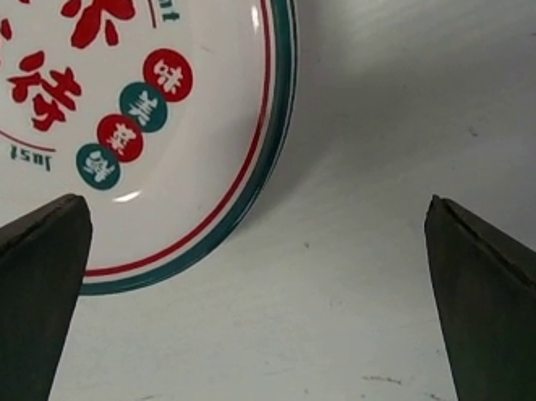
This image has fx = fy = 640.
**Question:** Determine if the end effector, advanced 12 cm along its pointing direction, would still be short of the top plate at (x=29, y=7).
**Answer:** nope

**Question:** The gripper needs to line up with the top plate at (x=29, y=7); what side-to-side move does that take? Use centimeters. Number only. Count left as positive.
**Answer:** 8.3

